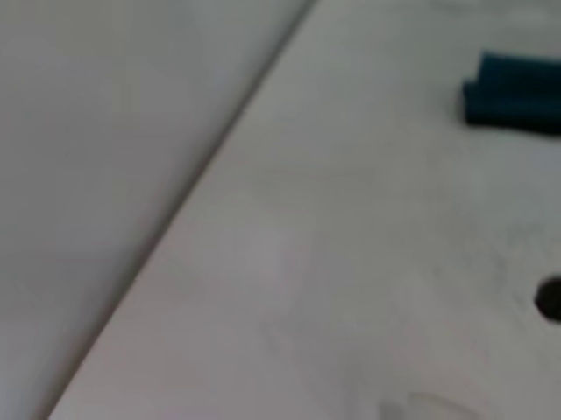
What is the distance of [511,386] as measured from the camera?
1.091ft

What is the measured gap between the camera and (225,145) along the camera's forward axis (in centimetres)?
49.1

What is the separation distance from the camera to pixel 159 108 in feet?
1.34

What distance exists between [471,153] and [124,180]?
0.28 metres

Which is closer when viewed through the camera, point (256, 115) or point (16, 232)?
point (16, 232)

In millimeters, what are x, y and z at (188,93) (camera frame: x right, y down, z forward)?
(-71, -99, 442)

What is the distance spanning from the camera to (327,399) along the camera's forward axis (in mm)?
340

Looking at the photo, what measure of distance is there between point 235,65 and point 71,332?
0.28 metres

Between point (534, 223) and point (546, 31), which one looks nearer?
point (534, 223)

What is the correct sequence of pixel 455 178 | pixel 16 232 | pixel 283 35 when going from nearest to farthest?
pixel 16 232
pixel 455 178
pixel 283 35

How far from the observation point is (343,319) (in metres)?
0.37

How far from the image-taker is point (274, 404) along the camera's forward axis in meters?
0.34

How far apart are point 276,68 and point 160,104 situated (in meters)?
0.18

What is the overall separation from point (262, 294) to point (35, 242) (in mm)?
157

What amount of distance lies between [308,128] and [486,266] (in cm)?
20.1

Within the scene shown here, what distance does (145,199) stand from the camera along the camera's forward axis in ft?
1.41

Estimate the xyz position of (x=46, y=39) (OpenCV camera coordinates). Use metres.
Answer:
(-0.121, -0.092, 0.288)

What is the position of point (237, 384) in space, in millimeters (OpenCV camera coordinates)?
(-25, 115, 358)

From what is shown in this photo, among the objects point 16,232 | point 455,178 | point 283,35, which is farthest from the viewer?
point 283,35

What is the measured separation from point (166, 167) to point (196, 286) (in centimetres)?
10.7

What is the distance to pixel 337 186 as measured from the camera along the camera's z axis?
449mm

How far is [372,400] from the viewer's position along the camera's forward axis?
33.6cm
